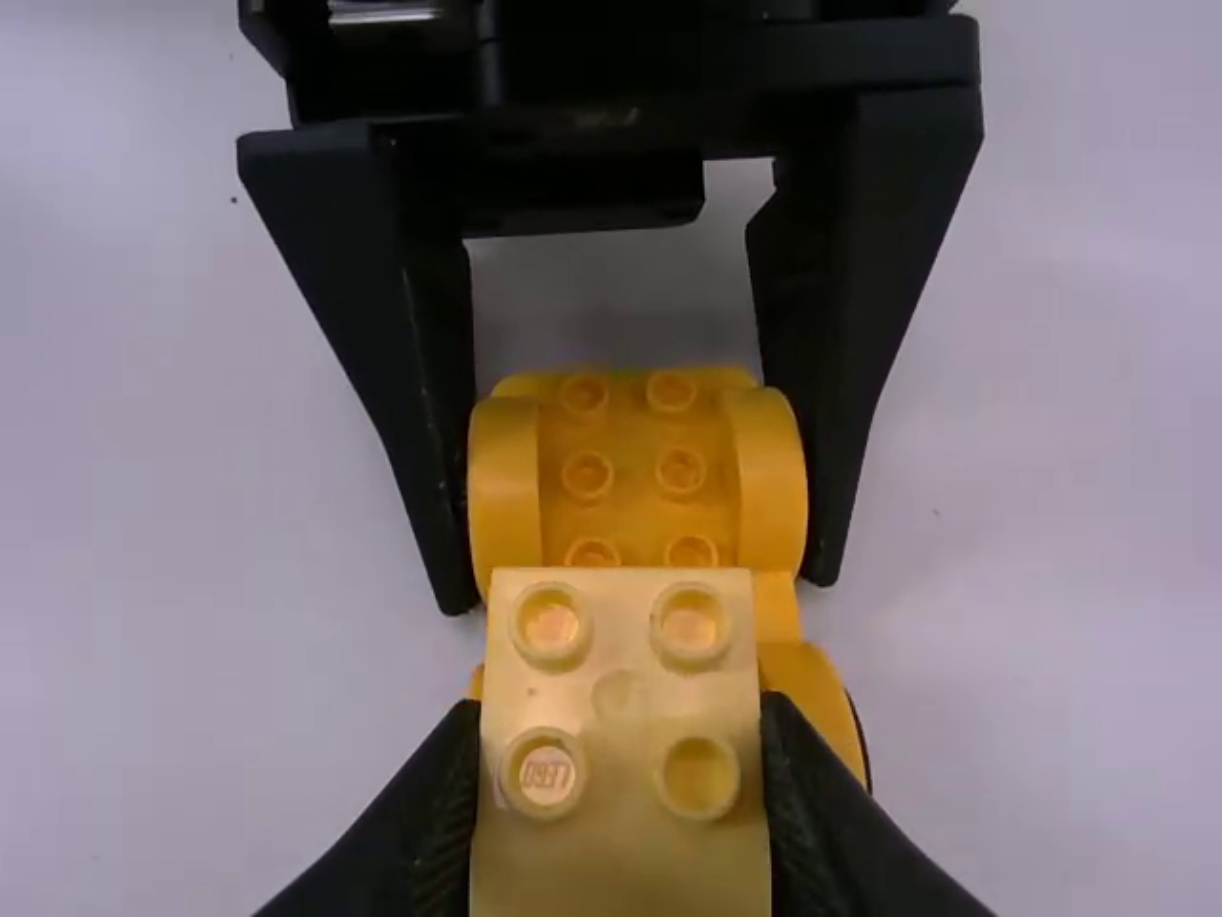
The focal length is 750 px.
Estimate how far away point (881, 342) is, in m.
0.115
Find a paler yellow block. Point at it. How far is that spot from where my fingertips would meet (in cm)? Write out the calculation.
Where the fingertips would meet: pixel (618, 742), depth ~ 9.5 cm
Paler yellow block: pixel (621, 782), depth ~ 8.2 cm
Ahead = object depth - fingertip depth = 8.2 - 9.5 = -1.3 cm
Right of the fingertips ~ 0.0 cm
Down from the fingertips ~ 0.0 cm
Straight-line distance = sqrt(ahead**2 + right**2 + down**2) = sqrt((-1.3)**2 + 0.0**2 + 0.0**2) = 1.3 cm
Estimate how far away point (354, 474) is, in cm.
15.3
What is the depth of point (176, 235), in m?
0.179
